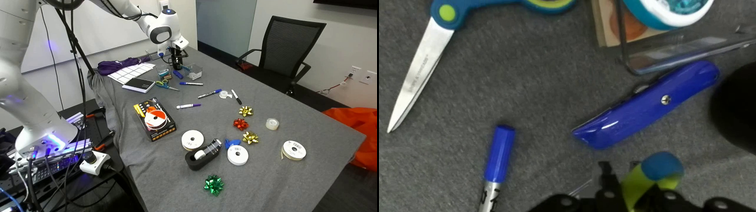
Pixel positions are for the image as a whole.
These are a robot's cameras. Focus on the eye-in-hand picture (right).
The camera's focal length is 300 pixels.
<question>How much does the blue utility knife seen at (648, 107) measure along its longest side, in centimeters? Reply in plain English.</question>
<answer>The estimated length of the blue utility knife seen at (648, 107) is 13.0 cm.</answer>
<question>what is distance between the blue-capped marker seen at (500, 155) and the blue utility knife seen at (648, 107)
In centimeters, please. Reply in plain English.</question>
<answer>The segment joining the blue-capped marker seen at (500, 155) and the blue utility knife seen at (648, 107) has a length of 12.9 cm.</answer>
